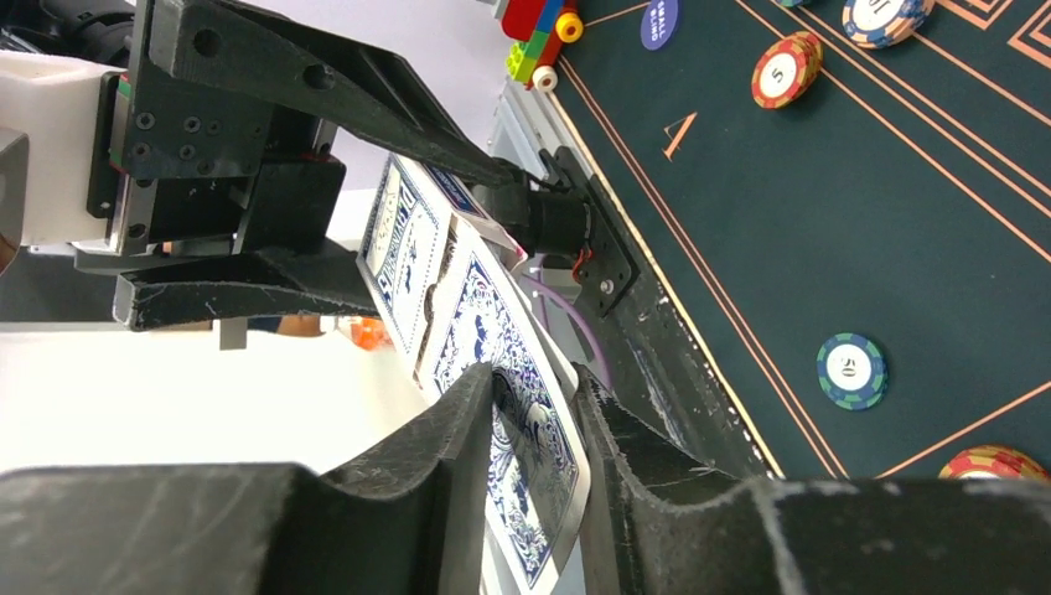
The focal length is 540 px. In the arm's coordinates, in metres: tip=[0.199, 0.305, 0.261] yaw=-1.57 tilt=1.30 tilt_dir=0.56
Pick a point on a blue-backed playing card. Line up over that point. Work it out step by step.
Blue-backed playing card: at (483, 331)
Where the gripper would land: (972, 390)
Gap right in the image ~ -0.006 m
Gap up in the image ~ 0.019 m
Image right, in the arm's axes = (cos(yaw), sin(yaw)) = (cos(-1.57), sin(-1.57)) = (0.001, -1.000)
Image up, in the arm's axes = (-sin(yaw), cos(yaw)) = (1.000, 0.001)
Move = gap right * image right + gap up * image up = -0.006 * (0.001, -1.000) + 0.019 * (1.000, 0.001) = (0.019, 0.006) m
New position = tip + move = (0.199, 0.305) + (0.019, 0.006) = (0.218, 0.311) m
Distance to move = sqrt(0.019**2 + 0.006**2) = 0.01992 m
Already lined up (within 0.02 m)? 0.01992 < 0.02, so yes
